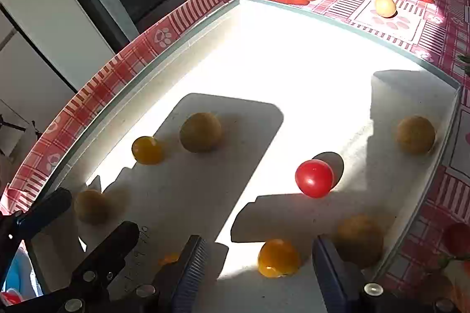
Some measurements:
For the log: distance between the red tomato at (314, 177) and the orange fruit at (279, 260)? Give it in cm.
About 4.6 centimeters apart.
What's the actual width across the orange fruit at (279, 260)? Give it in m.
Maybe 0.021 meters.
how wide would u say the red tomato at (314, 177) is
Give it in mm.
I'd put it at 21 millimeters.
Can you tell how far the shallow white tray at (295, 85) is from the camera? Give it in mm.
The depth is 181 millimeters.
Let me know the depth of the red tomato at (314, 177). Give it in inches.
Its depth is about 5.2 inches.
